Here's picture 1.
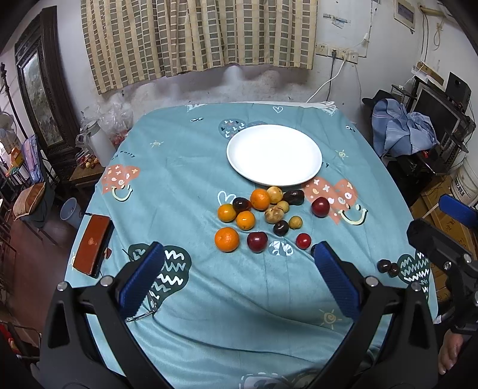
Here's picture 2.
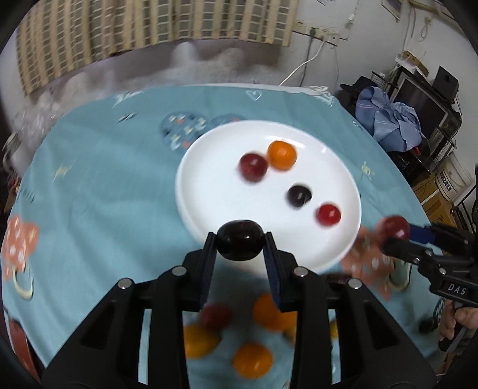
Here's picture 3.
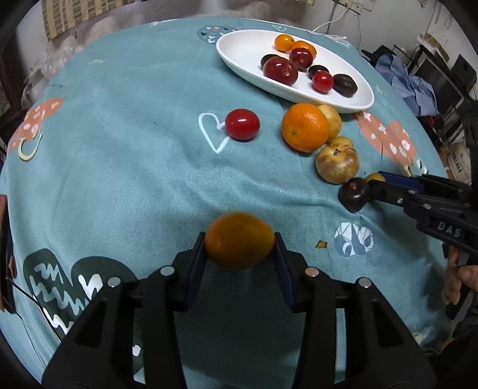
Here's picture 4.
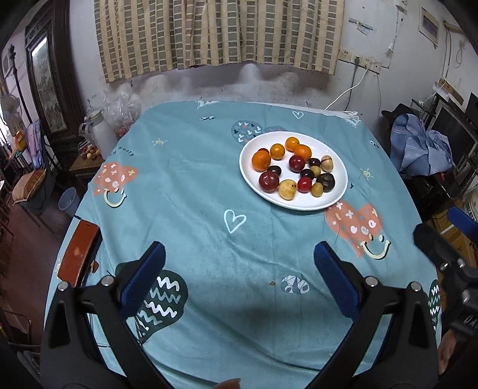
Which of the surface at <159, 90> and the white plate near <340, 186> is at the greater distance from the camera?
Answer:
The surface at <159, 90>
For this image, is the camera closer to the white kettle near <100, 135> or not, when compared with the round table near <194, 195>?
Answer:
No
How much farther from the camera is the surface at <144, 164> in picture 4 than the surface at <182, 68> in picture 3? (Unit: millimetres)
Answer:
230 mm
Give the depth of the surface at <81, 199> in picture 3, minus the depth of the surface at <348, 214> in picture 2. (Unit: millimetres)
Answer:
-108 mm
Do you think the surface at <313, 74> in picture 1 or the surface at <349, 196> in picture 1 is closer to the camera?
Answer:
The surface at <349, 196> in picture 1
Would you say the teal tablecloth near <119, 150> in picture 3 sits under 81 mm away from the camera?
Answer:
No
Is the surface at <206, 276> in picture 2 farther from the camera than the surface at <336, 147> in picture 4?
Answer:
No
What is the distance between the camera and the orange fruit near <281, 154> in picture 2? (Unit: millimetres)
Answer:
256 mm
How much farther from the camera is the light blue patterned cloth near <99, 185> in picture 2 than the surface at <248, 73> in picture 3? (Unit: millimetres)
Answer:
53 mm
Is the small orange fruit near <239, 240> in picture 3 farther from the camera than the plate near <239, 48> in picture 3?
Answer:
No
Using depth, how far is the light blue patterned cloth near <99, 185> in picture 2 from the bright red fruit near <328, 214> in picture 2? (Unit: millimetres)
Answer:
329 mm
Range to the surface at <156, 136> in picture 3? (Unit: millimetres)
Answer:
154 mm
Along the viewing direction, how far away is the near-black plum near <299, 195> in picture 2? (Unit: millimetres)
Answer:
227 mm
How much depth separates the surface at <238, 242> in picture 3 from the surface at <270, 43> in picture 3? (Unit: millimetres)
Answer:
168 mm
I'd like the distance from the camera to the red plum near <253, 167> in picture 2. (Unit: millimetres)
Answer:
236 mm
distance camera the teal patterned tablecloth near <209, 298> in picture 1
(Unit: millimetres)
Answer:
275 mm
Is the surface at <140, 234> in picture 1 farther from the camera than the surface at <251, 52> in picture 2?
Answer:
No
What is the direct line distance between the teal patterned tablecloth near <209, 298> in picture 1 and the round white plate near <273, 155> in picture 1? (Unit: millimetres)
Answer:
392 mm
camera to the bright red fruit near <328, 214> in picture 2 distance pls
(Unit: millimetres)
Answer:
211 mm
